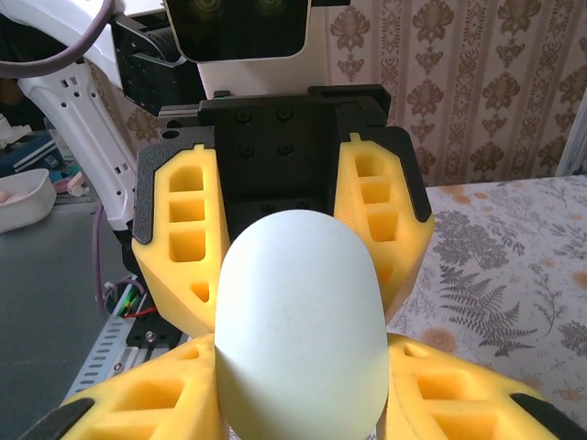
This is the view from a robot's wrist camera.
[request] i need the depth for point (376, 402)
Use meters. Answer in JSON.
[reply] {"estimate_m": 0.074}
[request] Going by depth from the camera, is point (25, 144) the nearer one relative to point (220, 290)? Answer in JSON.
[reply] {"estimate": false}
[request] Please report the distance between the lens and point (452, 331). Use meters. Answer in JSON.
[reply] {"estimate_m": 0.442}
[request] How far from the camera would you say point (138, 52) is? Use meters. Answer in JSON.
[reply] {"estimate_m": 0.231}
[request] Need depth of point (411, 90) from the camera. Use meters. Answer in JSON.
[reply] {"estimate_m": 0.681}
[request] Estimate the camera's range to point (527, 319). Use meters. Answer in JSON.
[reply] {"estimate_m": 0.443}
